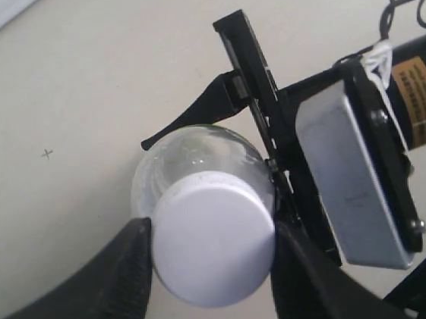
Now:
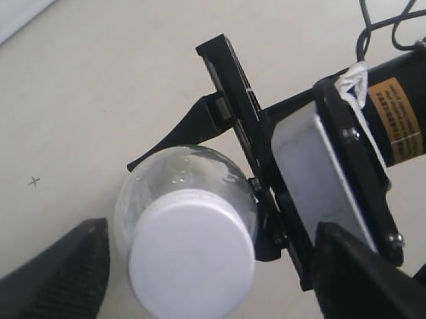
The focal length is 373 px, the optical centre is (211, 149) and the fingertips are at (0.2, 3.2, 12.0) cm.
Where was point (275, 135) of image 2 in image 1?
[299, 115]
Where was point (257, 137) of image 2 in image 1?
[276, 117]
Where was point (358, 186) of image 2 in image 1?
[384, 169]
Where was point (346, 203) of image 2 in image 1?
[371, 187]
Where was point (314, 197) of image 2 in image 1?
[338, 180]
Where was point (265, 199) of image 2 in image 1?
[279, 180]
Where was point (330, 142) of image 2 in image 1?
[358, 124]
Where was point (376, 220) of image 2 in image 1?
[399, 206]
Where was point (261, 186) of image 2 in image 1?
[278, 167]
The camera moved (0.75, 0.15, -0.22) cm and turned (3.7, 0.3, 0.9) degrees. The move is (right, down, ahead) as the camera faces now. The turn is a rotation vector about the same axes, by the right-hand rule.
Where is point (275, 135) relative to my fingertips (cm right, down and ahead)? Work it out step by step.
Match in image 1: (299, 115)
Lens distortion: small
With the camera's turn undone = (299, 115) rotated by (-3.7, -0.3, -0.9) degrees = (296, 138)
Parallax in x = 296 - 275 = 21 px
Pixels from centre = 296 - 211 = 85 px
Depth = (focal length * move right - pixels from centre * move ahead) / parallax = (373 * 0.75 - 85 * (-0.22)) / 21 = (279.75 - (-18.7)) / 21 = 298.45 / 21 = 14.2 cm
Right of the camera = (x - centre x) * depth / focal length = (275 - 211) * 14.2 / 373 = 2.4 cm
Down from the camera = (y - centre y) * depth / focal length = (135 - 149) * 14.2 / 373 = -0.5 cm
From the fingertips = (right, down, depth) - fingertips = (2.4, -0.5, 14.2) - (0.2, 3.2, 12.0) = (2.2, -3.7, 2.2) cm
Between the fingers? no
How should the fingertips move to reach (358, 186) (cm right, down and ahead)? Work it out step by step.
Match in image 1: (384, 169)
Lens distortion: small
With the camera's turn undone = (384, 169) rotated by (-3.7, -0.3, -0.9) degrees = (383, 190)
Parallax in x = 383 - 358 = 25 px
Pixels from centre = 383 - 211 = 172 px
Depth = (focal length * move right - pixels from centre * move ahead) / parallax = (373 * 0.75 - 172 * (-0.22)) / 25 = (279.75 - (-37.84)) / 25 = 317.59 / 25 = 12.7 cm
Right of the camera = (x - centre x) * depth / focal length = (358 - 211) * 12.7 / 373 = 5.0 cm
Down from the camera = (y - centre y) * depth / focal length = (186 - 149) * 12.7 / 373 = 1.3 cm
From the fingertips = (right, down, depth) - fingertips = (5.0, 1.3, 12.7) - (0.2, 3.2, 12.0) = (4.8, -1.9, 0.7) cm
Between the fingers? maybe
